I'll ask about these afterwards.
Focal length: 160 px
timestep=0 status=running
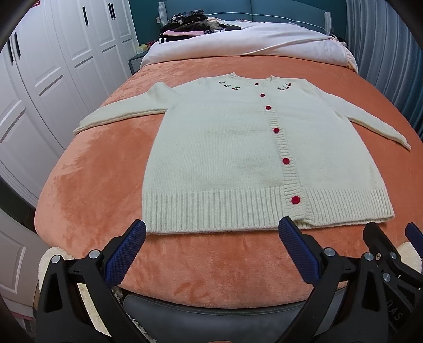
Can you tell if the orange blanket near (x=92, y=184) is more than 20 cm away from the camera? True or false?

True.

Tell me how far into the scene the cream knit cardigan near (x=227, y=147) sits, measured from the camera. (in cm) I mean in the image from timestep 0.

28 cm.

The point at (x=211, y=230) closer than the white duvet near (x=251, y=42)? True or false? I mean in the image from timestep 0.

True.

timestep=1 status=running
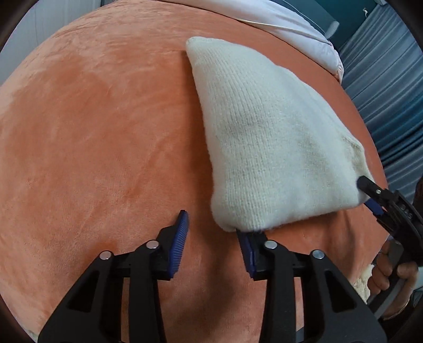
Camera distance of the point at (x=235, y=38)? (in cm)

34 cm.

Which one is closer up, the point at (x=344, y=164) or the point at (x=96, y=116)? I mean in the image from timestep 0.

The point at (x=344, y=164).

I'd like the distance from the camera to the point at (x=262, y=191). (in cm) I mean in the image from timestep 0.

22 cm.

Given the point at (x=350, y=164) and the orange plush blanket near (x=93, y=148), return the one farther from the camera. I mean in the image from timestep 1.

The point at (x=350, y=164).

